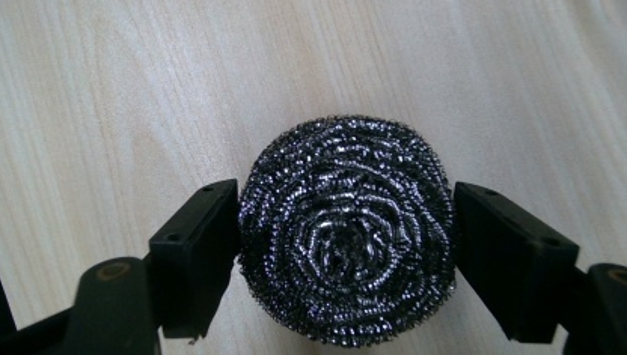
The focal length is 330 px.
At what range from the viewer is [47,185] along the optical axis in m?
0.118

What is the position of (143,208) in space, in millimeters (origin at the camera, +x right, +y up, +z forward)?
(-61, -11, 117)

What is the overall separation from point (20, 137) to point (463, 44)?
0.160m

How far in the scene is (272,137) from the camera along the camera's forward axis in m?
0.113

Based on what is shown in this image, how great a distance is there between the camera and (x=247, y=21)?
0.368 feet

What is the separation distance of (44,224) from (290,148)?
0.104 meters

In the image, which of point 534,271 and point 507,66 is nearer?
point 534,271

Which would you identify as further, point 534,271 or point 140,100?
point 140,100

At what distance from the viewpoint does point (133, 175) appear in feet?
0.382

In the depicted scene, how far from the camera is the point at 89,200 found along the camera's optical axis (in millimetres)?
118

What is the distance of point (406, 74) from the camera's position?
110 mm

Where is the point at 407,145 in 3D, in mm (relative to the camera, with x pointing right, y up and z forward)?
(21, 7, 73)

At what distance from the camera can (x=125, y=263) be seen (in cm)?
6.6

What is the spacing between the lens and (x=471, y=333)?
11.2 centimetres

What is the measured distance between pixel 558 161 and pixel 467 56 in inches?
1.81

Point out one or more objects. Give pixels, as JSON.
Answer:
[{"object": "round steel-wool scourer", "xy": [347, 238]}]

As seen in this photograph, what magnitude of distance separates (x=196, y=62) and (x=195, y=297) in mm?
81

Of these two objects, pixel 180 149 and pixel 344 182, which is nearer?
pixel 344 182
